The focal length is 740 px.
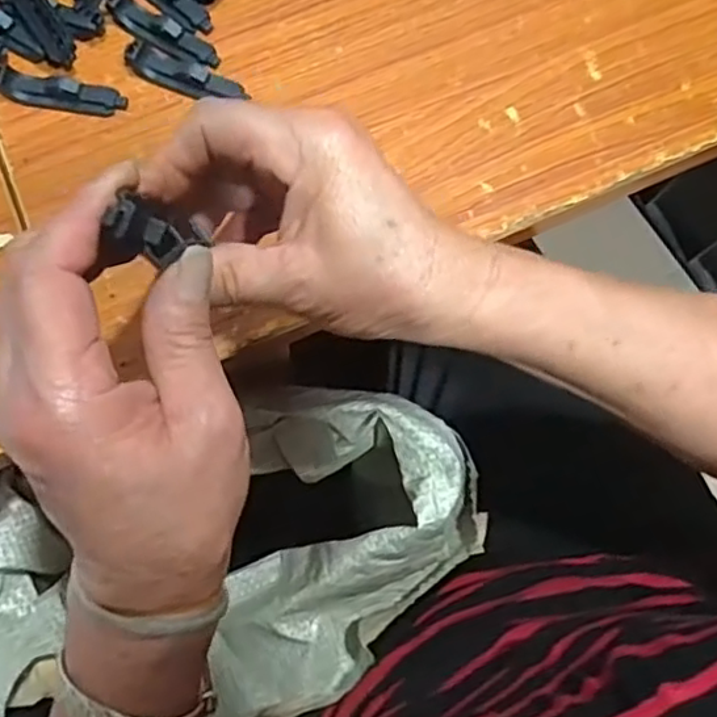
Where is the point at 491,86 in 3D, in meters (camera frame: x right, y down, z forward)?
(0.078, -0.159, 0.424)

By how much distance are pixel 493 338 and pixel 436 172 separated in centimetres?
16.7

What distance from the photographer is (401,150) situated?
416 mm

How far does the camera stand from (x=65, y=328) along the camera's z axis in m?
0.20

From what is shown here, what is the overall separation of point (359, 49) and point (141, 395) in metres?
0.29

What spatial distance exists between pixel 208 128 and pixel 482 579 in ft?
1.04

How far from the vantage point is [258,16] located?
1.397ft

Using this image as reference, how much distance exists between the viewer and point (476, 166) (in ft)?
1.36

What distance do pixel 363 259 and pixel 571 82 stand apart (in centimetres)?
25.1

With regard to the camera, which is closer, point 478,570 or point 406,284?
point 406,284

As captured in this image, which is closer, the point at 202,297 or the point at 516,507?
the point at 202,297

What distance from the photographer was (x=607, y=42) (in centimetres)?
43.2

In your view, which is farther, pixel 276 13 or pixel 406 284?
pixel 276 13

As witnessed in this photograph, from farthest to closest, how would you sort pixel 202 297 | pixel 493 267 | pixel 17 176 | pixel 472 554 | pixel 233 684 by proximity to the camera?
pixel 233 684
pixel 472 554
pixel 17 176
pixel 493 267
pixel 202 297

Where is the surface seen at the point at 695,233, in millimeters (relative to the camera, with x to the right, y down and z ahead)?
(437, -166, 989)

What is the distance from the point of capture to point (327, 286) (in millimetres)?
252

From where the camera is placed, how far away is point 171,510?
22.2cm

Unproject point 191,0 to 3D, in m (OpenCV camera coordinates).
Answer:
(-0.101, -0.216, 0.418)

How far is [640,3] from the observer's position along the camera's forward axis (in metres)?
0.44

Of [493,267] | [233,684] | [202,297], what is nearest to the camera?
[202,297]

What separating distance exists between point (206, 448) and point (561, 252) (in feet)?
3.05

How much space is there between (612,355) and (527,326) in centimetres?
3.4

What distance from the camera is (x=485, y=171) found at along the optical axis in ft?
1.36
